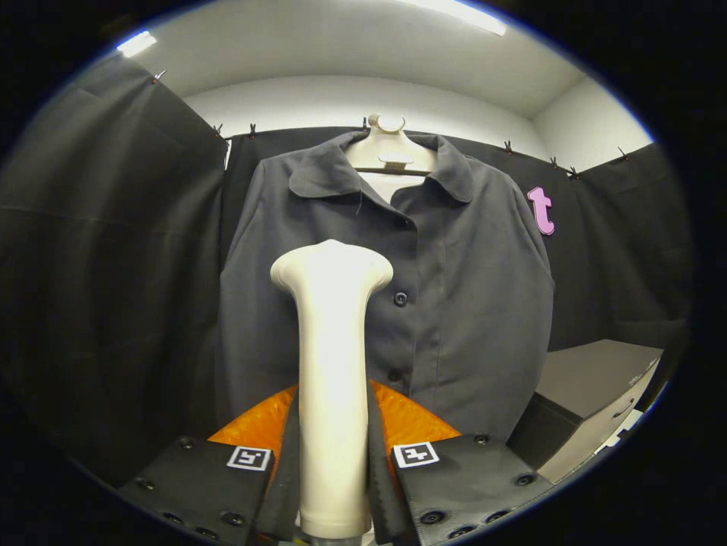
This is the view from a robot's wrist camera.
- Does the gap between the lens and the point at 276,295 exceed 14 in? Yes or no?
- no
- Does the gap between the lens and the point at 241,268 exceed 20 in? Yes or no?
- no
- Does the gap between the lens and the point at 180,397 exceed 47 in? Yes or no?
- no
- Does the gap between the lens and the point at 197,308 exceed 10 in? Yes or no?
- yes
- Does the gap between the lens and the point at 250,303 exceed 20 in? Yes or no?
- no
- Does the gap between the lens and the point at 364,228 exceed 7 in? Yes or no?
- yes
